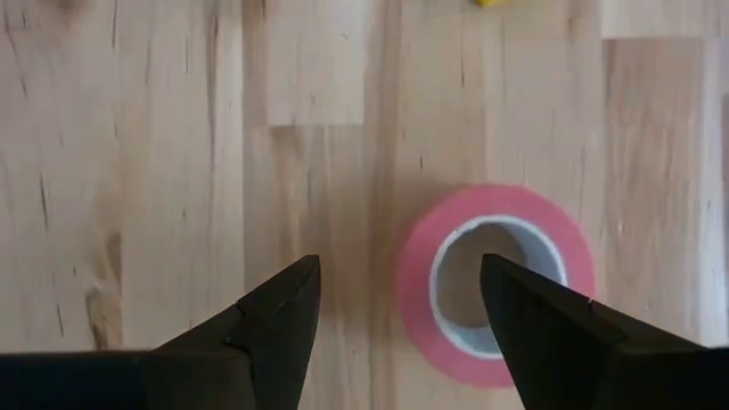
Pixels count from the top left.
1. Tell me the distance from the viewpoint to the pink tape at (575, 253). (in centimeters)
11.5 cm
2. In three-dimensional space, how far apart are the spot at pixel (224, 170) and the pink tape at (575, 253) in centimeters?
12.3 cm
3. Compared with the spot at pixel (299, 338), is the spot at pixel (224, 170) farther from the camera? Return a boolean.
True
